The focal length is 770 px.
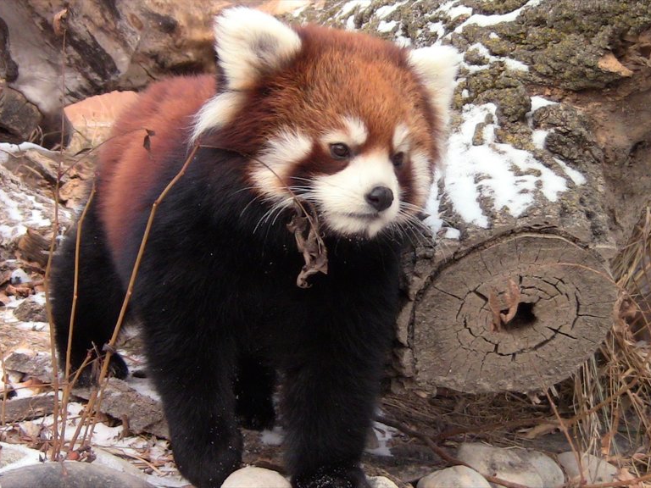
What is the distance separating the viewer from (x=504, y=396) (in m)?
3.44

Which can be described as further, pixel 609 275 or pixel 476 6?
pixel 476 6

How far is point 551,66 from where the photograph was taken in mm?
2945

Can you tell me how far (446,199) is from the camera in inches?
110

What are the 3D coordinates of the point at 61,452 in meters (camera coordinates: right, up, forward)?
(-0.82, -0.65, 2.35)

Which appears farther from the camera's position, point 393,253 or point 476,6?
point 476,6

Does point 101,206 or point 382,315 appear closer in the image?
point 382,315

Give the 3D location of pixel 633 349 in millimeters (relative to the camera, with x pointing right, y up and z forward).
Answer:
(1375, -472, 3494)

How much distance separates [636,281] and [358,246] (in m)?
1.97

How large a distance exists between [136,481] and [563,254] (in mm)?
1523

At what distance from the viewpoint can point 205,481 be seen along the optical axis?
2.50m

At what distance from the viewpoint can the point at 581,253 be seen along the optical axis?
256cm

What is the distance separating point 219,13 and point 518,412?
216 cm

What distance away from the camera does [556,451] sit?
333cm

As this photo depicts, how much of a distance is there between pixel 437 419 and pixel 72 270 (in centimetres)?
173

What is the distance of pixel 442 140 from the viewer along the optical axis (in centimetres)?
270

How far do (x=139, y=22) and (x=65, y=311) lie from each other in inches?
85.7

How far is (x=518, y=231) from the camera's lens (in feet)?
8.35

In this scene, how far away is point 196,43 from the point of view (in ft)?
16.2

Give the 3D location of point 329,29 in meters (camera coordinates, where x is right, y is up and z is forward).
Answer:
(0.01, 0.76, 2.70)

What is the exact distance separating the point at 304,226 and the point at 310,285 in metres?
0.27
